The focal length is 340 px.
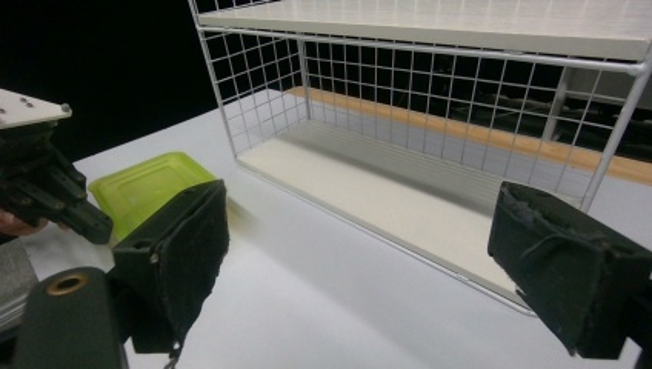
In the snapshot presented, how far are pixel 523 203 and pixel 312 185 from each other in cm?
32.9

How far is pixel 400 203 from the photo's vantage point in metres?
0.361

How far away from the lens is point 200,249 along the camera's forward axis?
0.262 feet

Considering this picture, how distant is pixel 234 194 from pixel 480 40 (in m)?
0.324

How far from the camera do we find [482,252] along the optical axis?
294mm

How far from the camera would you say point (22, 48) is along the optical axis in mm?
703

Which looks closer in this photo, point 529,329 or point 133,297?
point 133,297

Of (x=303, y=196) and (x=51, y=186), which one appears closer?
(x=51, y=186)

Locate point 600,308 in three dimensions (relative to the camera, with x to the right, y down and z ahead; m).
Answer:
(0.053, 0.024, 0.063)

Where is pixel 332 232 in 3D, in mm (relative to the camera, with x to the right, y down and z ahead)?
(8, 51, 353)

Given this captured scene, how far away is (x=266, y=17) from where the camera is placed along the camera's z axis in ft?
1.085

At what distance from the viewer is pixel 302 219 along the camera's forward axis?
0.376 m

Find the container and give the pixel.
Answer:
(145, 185)

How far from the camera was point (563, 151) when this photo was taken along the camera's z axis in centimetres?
45.9

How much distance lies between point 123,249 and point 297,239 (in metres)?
0.291

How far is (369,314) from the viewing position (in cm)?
27.0

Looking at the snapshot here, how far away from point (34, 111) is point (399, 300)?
0.345 metres

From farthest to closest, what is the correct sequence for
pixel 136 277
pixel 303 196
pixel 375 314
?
pixel 303 196, pixel 375 314, pixel 136 277
